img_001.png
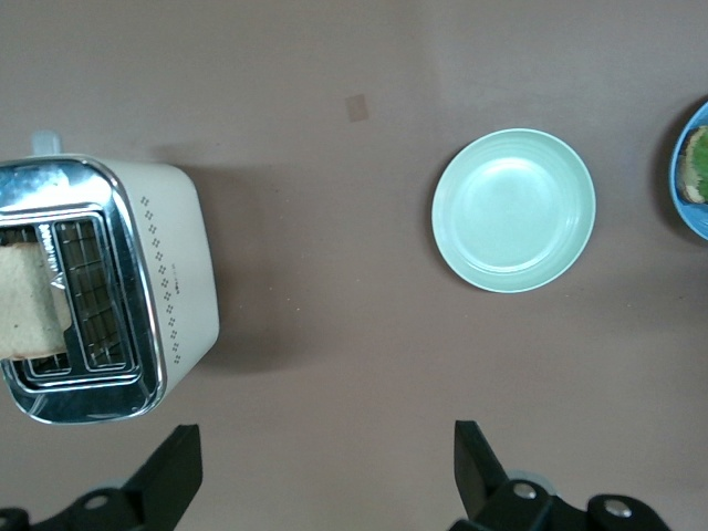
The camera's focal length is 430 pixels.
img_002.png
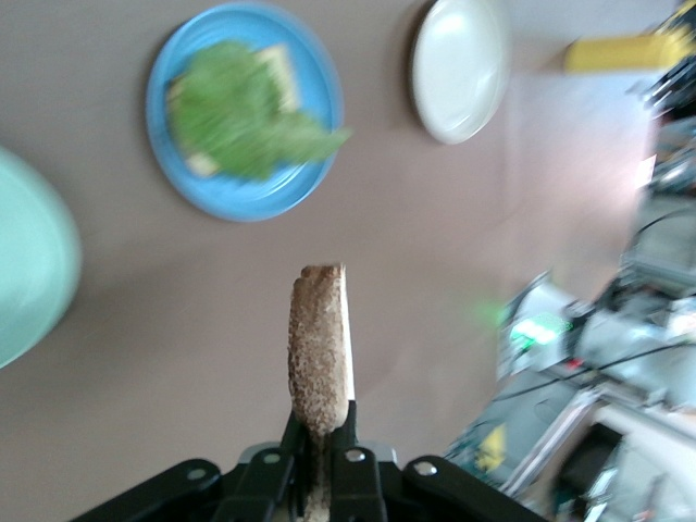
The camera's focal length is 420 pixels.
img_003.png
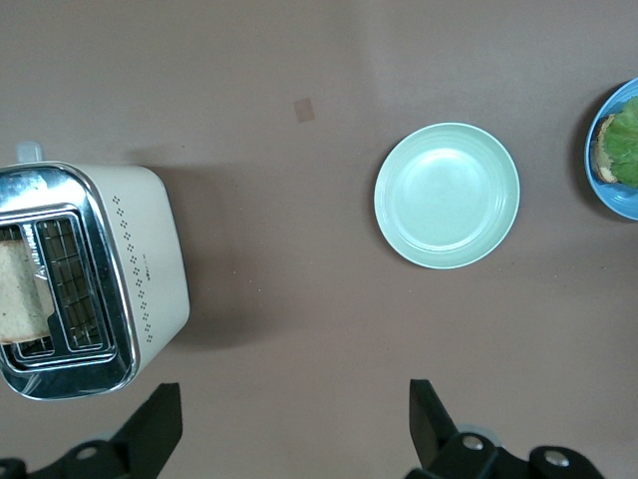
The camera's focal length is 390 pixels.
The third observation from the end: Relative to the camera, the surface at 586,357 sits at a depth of 0.581 m.
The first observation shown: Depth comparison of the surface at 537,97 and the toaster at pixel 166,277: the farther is the surface at 537,97.
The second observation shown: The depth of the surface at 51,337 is 0.378 m.
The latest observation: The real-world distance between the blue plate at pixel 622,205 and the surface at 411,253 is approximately 0.300 m.
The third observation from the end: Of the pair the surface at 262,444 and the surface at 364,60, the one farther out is the surface at 262,444.
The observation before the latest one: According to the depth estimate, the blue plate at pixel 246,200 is 0.452 m from the camera.
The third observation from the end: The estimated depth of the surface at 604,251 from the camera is 0.552 m.
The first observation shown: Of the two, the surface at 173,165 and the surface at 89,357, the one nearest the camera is the surface at 89,357.
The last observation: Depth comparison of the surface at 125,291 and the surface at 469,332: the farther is the surface at 469,332.
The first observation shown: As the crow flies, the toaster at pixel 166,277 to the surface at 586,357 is 0.538 m.
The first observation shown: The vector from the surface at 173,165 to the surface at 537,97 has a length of 0.455 m.
